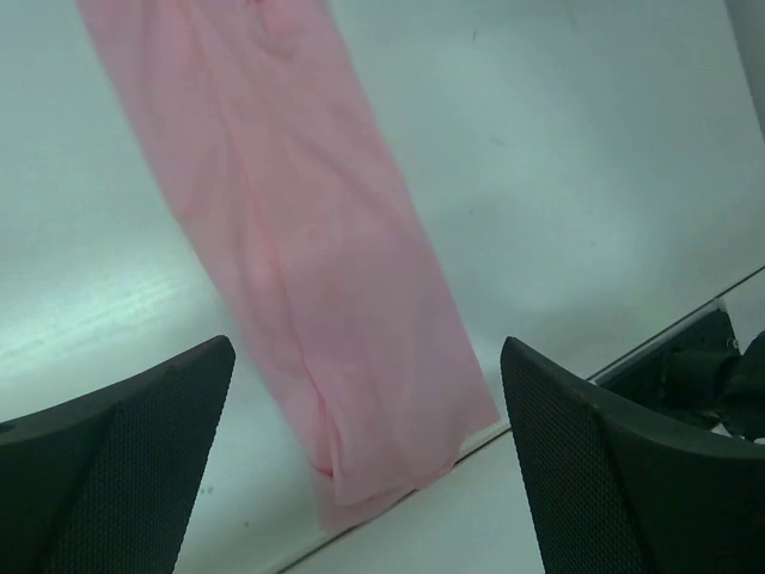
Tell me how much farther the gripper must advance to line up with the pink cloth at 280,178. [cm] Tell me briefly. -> Approx. 20.9 cm.
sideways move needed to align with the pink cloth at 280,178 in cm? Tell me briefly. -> 7.3 cm to the left or so.
